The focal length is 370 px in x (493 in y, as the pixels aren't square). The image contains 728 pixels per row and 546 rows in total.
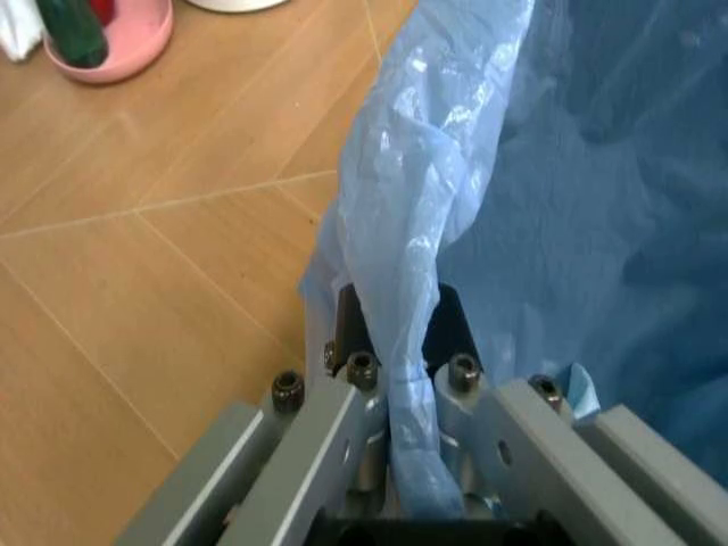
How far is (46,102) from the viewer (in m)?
0.591

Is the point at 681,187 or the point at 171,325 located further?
the point at 171,325

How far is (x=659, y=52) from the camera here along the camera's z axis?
0.154m

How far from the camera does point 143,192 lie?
1.717 ft

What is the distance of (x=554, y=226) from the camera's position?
207 millimetres

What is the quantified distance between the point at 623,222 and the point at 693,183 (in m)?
0.031

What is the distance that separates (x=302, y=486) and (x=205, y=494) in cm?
1.8

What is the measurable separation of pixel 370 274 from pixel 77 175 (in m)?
0.616

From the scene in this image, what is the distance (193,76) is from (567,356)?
25.00 inches

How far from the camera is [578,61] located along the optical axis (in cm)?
16.7

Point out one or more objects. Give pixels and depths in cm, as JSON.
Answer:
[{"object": "crinkly light-blue bag", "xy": [546, 205], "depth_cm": 20.3}]

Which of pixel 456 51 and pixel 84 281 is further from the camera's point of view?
pixel 84 281

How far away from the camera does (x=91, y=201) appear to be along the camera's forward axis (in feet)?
1.697

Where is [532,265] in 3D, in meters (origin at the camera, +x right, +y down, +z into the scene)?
(0.104, -0.004, 0.220)

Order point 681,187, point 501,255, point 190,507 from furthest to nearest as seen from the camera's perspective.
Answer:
point 501,255
point 681,187
point 190,507

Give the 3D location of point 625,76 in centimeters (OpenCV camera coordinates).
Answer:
(12.0, -6.8, 16.4)

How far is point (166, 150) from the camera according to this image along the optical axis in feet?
1.814

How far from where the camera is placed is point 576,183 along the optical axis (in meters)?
0.195
